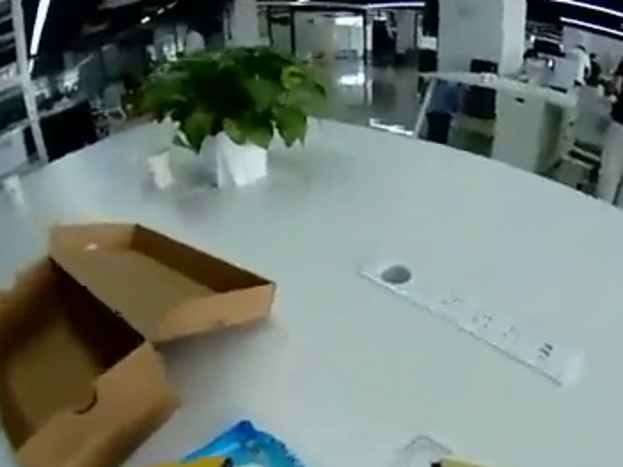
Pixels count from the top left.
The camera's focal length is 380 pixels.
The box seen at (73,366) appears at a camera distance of 35.6 centimeters.
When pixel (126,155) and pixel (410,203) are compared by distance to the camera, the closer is pixel (410,203).
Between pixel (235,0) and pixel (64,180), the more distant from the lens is pixel (235,0).
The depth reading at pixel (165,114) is 69.1 centimeters.
